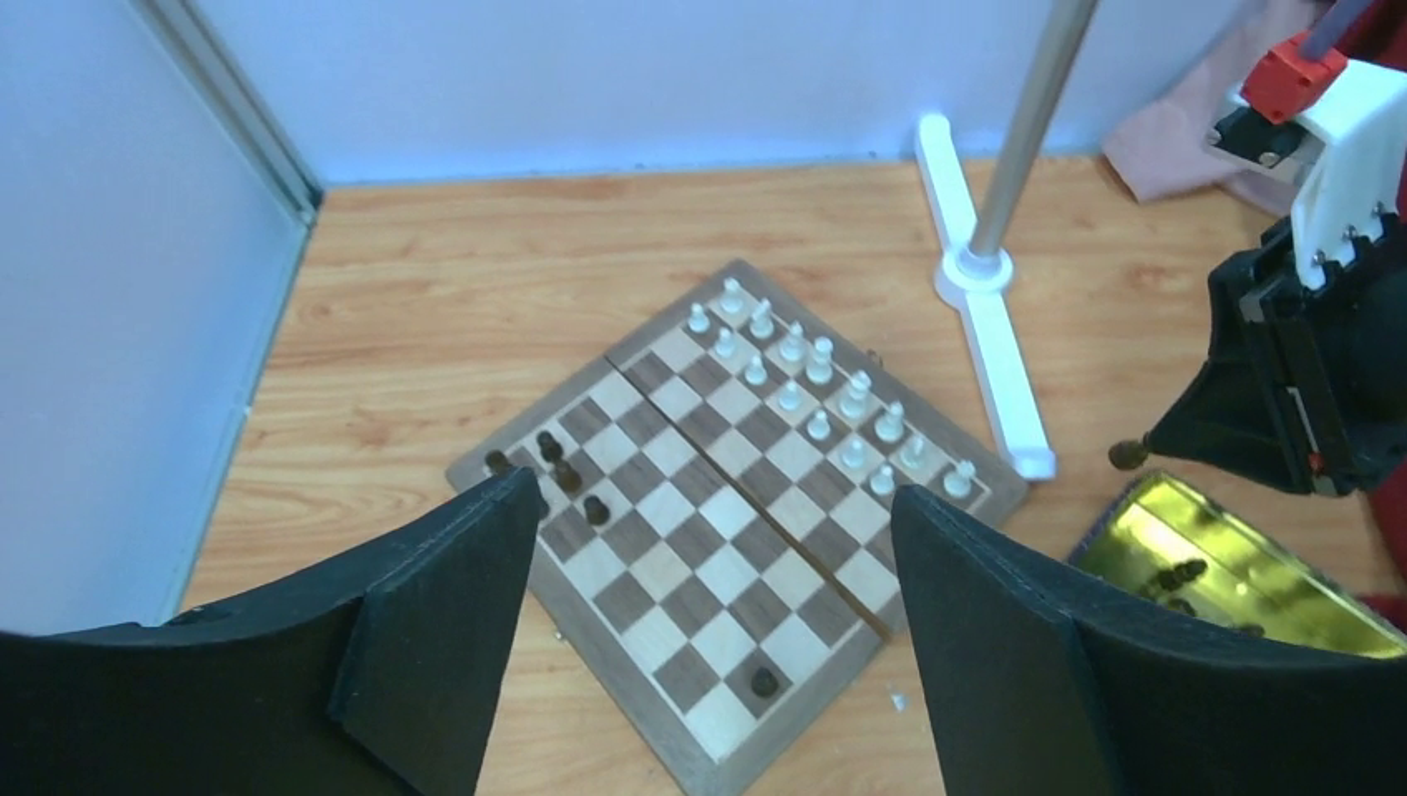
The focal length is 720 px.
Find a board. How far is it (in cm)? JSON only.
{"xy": [720, 601], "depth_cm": 45.0}
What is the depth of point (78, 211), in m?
0.471
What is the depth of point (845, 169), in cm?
68.0
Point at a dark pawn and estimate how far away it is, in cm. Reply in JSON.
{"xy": [598, 513], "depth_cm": 47.0}
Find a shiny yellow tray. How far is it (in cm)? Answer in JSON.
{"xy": [1170, 546], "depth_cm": 46.7}
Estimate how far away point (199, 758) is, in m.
0.058
